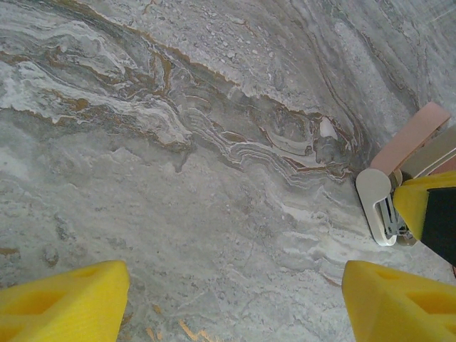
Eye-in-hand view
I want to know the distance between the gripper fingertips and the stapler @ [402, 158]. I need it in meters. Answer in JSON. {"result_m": 0.161}
